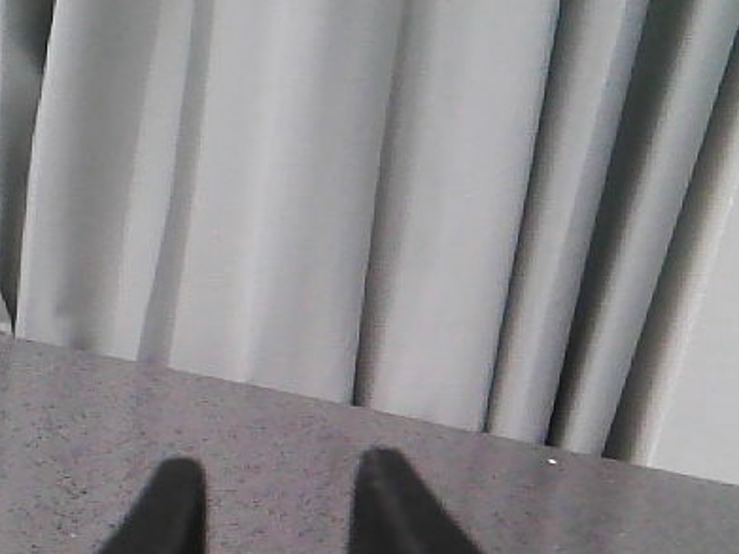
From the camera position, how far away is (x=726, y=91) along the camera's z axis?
27.96 inches

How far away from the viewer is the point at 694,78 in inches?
27.38

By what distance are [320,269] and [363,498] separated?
63.4 cm

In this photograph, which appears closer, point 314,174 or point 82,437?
point 82,437

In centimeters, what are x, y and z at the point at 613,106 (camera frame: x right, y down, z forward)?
(18.0, -12.6, 70.6)

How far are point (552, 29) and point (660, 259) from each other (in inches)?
7.74

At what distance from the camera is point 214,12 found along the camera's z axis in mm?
724

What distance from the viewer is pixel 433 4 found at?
0.692 m

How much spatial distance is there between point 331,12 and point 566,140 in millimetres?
200

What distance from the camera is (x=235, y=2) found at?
0.715m

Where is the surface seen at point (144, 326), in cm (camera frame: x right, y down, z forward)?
(-19.4, 4.2, 78.6)

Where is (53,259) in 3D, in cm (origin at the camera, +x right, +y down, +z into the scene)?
(-26.0, -1.4, 74.5)

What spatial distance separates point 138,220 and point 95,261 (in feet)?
0.169

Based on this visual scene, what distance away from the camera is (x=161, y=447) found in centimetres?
64.1

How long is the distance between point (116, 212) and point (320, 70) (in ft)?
0.699

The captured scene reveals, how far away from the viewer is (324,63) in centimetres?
69.2

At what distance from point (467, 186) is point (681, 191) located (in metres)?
0.157

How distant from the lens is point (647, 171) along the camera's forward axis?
72.1 cm

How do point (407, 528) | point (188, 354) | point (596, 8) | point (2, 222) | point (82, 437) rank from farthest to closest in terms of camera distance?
point (188, 354)
point (2, 222)
point (596, 8)
point (82, 437)
point (407, 528)

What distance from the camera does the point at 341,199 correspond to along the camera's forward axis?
726 mm

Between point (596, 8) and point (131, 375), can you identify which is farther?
point (131, 375)

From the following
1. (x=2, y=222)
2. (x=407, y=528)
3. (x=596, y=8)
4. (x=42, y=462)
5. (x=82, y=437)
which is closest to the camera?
(x=407, y=528)

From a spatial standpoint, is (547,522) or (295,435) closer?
(547,522)
